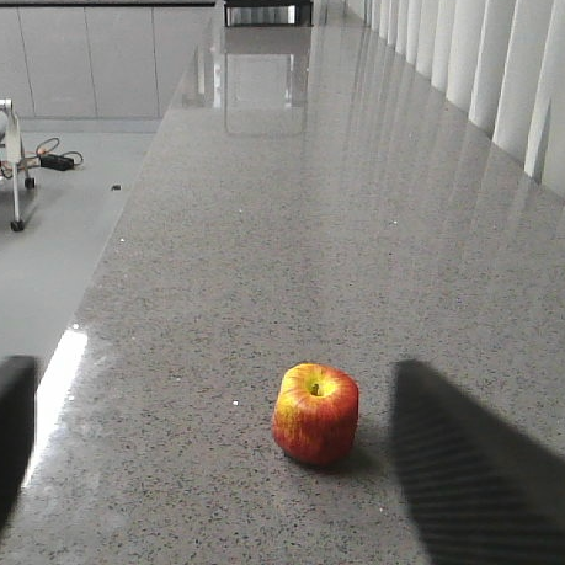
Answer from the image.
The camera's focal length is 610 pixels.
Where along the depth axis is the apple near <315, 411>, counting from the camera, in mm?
449 mm

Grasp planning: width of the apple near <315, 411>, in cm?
6.0 cm

